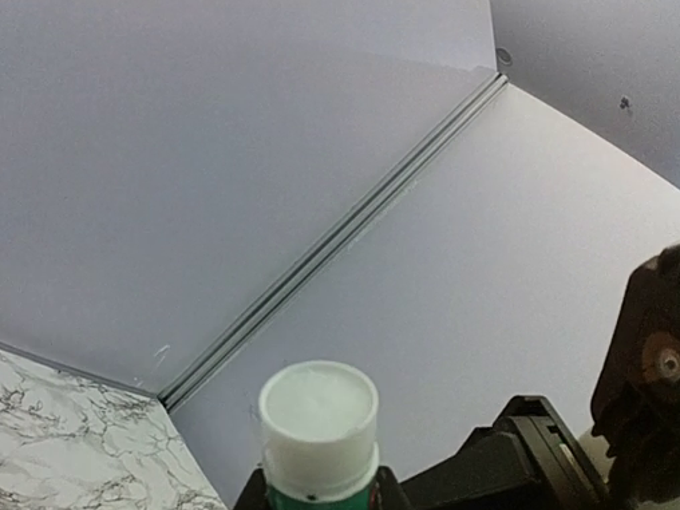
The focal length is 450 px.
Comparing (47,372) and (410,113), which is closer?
(47,372)

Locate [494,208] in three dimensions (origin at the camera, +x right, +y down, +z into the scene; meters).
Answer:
(0.278, -0.083, 0.779)

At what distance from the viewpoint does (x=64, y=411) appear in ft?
1.581

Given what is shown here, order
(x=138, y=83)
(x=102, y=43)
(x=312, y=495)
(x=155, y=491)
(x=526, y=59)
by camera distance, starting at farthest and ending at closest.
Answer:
(x=526, y=59), (x=155, y=491), (x=138, y=83), (x=102, y=43), (x=312, y=495)

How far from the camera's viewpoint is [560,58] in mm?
1945

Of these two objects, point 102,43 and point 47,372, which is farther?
point 47,372

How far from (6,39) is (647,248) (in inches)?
36.45

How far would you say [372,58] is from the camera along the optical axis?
64.9cm

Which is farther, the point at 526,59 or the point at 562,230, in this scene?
the point at 526,59

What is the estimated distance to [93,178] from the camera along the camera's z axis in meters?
0.470

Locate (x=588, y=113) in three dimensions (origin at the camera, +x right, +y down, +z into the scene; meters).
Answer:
(1.299, -0.732, 2.042)

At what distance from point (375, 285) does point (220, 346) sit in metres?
0.304

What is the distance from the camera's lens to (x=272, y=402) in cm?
6.4

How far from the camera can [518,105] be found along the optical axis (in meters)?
0.856

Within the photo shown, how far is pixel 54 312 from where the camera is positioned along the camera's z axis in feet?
1.729

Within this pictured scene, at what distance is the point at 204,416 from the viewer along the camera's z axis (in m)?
0.772

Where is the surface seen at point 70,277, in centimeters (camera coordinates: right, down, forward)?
(-35.2, 3.0, 52.0)

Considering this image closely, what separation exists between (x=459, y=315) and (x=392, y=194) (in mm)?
266

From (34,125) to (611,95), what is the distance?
232.6 cm

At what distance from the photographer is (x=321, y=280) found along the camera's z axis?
825 mm

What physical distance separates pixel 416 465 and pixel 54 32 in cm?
72.8

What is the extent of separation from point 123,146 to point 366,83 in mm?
382

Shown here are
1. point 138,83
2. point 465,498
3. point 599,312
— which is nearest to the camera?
point 465,498
